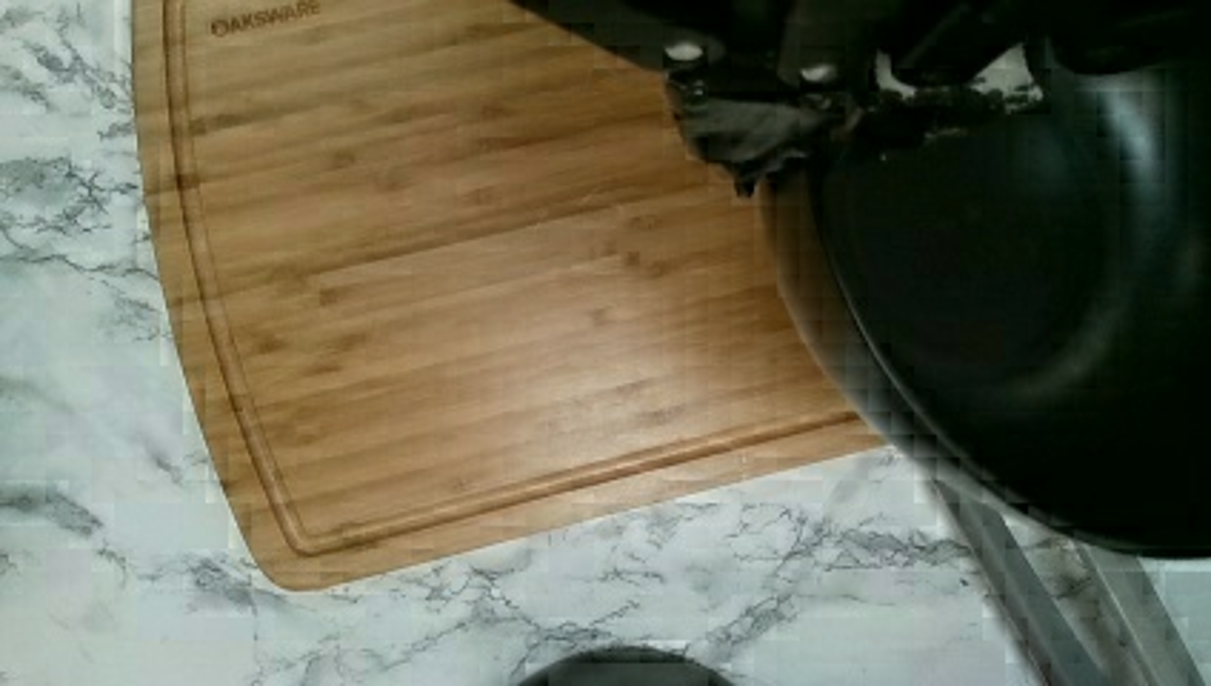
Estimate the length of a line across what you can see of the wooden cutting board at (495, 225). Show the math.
True size ≈ 24.6 cm
Opposite edges: (172, 309), (706, 172)
Size in the image = √((706 − 172)² + (309 − 172)²) = 551 px
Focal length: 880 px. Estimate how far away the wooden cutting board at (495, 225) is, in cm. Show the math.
Distance from the camera = focal length × true size / size in the image = 880 × 24.6 / 551 = 39.3 cm
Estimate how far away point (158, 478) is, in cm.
40.5
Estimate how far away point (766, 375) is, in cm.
40.3
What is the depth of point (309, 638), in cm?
40.5
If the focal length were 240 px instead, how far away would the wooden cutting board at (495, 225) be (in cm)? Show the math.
Distance from the camera = focal length × true size / size in the image = 240 × 24.6 / 551 = 10.7 cm
